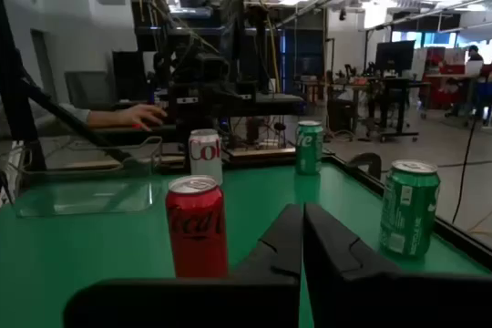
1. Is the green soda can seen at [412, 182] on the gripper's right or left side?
Right, that's it.
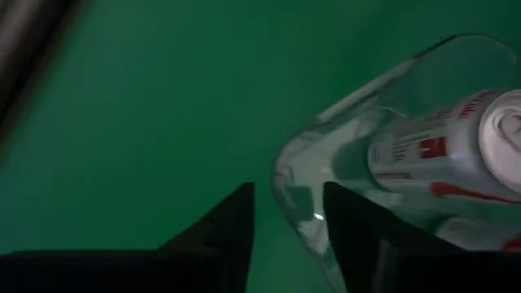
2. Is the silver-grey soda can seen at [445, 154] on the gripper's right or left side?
Right, that's it.
